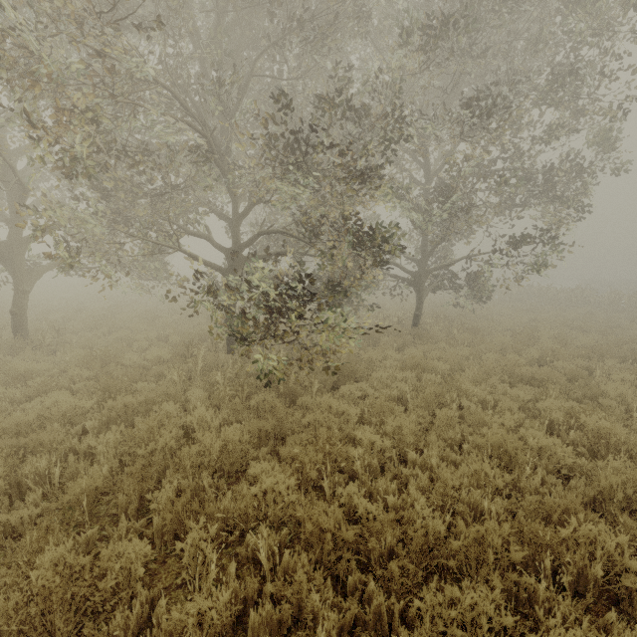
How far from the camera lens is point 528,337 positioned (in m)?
12.5

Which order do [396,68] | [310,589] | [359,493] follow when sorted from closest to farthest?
1. [310,589]
2. [359,493]
3. [396,68]

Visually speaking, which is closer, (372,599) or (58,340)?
(372,599)

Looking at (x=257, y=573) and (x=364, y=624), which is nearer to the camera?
(x=364, y=624)

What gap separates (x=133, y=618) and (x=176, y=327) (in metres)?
11.1

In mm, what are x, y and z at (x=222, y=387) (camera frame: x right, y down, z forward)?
(-1884, 1357, 6246)

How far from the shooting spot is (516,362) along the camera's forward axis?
29.9ft

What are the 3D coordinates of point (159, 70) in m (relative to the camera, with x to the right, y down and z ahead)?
(-3.46, -5.42, 6.95)

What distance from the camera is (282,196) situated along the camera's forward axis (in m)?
6.97

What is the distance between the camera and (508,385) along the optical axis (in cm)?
794

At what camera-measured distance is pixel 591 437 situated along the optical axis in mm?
5555

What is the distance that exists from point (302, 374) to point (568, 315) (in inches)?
718

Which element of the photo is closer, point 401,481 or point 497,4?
point 401,481

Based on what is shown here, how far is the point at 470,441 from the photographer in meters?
5.30

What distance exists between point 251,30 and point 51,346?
10.9m

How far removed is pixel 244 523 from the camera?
149 inches

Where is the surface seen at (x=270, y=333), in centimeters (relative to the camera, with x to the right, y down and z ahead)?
(-94, 30, 621)

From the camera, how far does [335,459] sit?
486cm

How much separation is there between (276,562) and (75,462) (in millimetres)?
3618

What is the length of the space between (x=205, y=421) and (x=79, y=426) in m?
2.10

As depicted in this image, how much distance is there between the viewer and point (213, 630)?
256 cm

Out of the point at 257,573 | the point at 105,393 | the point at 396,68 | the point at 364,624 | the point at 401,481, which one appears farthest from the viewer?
the point at 396,68

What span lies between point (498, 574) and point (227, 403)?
195 inches
